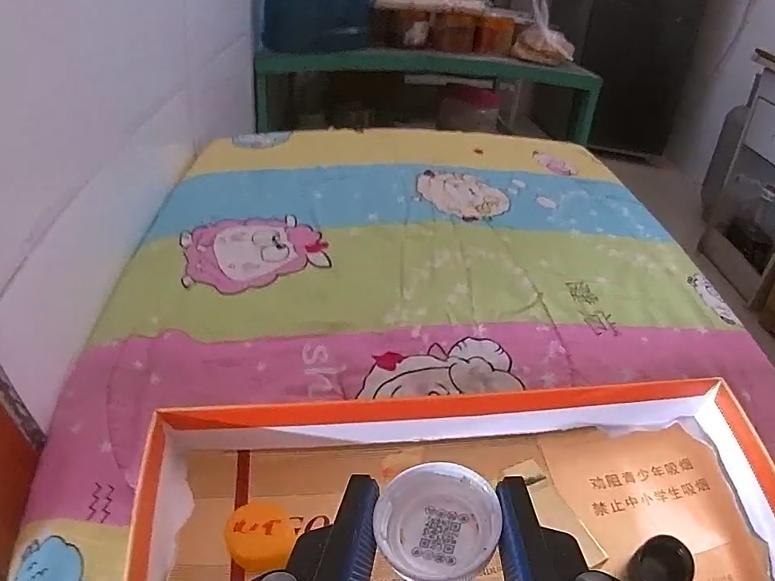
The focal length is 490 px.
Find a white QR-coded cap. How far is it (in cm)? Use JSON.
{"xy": [439, 515], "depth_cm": 11.2}
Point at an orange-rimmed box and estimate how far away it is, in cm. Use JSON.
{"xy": [705, 404], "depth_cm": 26.1}
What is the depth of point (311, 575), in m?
0.083
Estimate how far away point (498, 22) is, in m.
0.969
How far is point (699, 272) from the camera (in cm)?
41.1
